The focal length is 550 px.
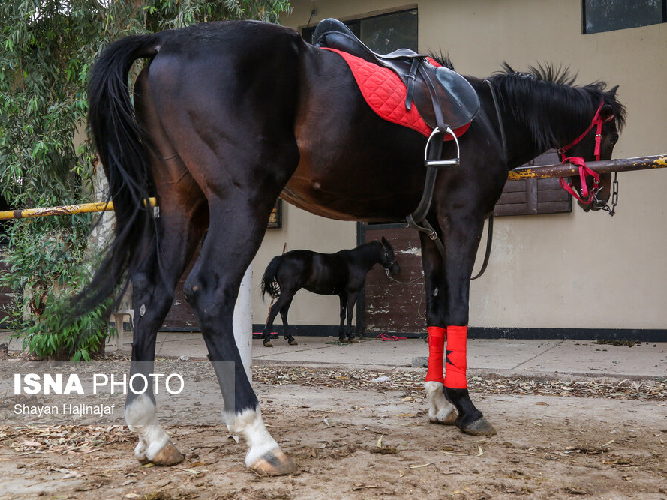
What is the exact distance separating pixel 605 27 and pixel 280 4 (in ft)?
14.4

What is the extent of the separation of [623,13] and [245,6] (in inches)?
192

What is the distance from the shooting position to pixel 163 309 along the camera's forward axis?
7.94 ft

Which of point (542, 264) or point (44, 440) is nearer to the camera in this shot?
point (44, 440)

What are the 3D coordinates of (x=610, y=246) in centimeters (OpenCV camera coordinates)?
(346, -5, 682)

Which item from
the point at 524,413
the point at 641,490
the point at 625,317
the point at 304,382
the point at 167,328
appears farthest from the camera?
the point at 167,328

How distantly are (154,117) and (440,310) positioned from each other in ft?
5.86

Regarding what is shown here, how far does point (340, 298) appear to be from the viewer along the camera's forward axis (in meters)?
7.74

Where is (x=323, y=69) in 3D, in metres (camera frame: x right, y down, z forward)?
(-0.04, -0.80, 2.46)

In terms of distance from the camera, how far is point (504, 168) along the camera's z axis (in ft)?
9.68

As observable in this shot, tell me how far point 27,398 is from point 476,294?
5.44m

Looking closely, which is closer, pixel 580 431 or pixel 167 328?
pixel 580 431

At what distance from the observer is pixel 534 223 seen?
282 inches

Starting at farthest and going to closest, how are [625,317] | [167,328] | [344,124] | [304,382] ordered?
1. [167,328]
2. [625,317]
3. [304,382]
4. [344,124]

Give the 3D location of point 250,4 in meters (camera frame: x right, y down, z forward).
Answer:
(-0.81, -2.41, 5.45)

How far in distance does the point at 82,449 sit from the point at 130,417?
1.37 ft

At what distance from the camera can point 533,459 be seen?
7.31ft

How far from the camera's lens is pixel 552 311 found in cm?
704

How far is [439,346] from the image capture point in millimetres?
3050

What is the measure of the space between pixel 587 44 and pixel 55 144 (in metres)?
6.37

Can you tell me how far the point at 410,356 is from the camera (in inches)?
223

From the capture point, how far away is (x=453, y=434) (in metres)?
2.70
